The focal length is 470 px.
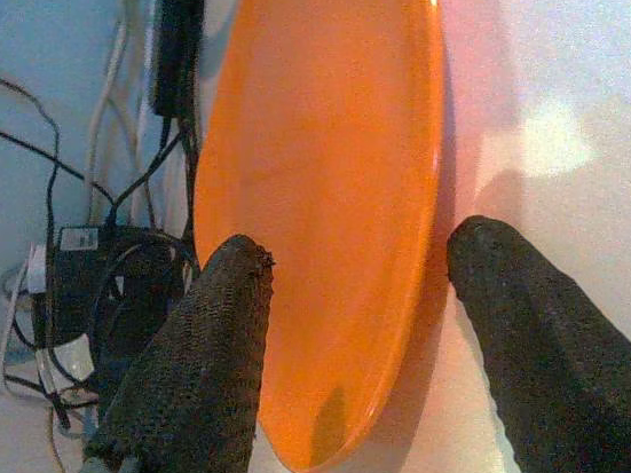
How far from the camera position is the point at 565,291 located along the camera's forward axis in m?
0.073

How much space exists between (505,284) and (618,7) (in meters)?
0.056

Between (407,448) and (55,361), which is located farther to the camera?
(55,361)

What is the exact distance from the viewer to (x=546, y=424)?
6.8cm

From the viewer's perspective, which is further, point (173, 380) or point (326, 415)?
point (326, 415)

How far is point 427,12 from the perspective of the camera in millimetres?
91

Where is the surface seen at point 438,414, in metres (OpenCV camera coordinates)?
(0.032, 0.046, 0.120)

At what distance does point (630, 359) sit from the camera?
61 millimetres

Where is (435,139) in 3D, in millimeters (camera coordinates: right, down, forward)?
(25, -20, 94)

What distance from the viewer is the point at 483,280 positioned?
0.089 metres

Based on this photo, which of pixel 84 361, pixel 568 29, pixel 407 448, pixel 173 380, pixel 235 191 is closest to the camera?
pixel 173 380

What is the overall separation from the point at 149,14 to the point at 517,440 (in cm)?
46.1

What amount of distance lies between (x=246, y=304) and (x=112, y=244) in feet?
1.406

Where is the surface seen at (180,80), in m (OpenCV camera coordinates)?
(-0.119, -0.137, 0.403)

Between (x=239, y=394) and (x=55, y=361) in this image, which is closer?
(x=239, y=394)

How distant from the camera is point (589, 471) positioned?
6.1 cm

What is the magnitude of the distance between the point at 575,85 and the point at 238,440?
0.091 metres

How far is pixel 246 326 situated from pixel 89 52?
43.7 cm

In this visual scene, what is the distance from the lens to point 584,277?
0.280 ft

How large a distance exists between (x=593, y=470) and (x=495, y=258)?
0.038 metres

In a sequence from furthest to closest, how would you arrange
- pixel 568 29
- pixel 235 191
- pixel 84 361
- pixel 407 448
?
pixel 84 361, pixel 235 191, pixel 407 448, pixel 568 29

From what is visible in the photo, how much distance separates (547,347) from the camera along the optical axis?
0.222ft

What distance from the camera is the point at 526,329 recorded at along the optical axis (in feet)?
0.243
